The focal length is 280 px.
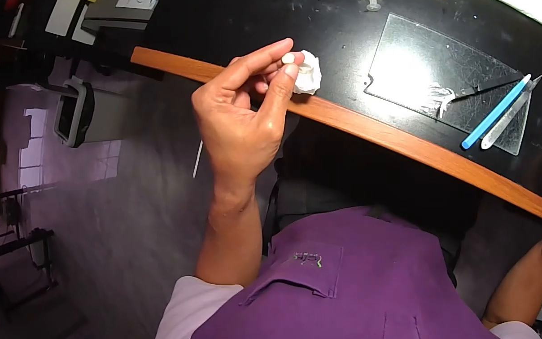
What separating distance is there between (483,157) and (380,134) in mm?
124

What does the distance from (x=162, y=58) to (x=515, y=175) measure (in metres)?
0.466

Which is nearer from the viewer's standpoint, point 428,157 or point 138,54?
point 428,157

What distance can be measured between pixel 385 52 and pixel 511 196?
8.88 inches

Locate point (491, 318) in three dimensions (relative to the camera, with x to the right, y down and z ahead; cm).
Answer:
(33.7, 24.5, 28.3)

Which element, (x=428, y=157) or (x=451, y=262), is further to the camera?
(x=451, y=262)

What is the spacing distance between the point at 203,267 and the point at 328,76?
28.2 cm

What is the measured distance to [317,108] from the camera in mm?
283

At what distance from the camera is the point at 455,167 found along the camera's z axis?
0.810 ft

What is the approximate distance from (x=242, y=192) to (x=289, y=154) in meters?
0.345

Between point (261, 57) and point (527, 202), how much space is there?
1.104ft

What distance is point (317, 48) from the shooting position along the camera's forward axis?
0.280 metres

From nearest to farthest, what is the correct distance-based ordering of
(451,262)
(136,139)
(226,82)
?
(226,82), (451,262), (136,139)

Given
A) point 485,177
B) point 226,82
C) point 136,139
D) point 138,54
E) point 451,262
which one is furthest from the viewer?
point 136,139

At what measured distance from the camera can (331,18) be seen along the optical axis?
273mm

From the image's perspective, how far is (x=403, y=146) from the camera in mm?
263

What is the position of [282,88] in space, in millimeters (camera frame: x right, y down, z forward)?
(8, -67, 222)

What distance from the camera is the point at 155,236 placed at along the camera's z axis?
1354 mm

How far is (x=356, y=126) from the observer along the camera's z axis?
0.897 feet

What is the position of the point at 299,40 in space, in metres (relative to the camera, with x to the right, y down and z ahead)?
(0.027, -0.144, 0.284)

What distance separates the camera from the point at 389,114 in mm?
265

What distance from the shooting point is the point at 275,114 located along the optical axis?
0.218m

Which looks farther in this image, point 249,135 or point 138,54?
point 138,54
